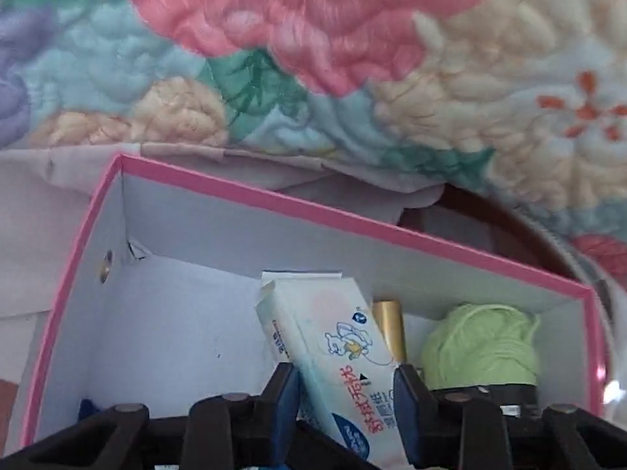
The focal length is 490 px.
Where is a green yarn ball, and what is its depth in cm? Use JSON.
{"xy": [481, 344], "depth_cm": 27.7}
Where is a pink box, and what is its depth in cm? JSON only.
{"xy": [152, 321], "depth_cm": 28.0}
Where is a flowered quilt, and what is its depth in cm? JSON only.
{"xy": [626, 53], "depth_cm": 13.6}
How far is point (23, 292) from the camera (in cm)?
24.9
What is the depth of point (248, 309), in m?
0.304
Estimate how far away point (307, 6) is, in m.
0.181
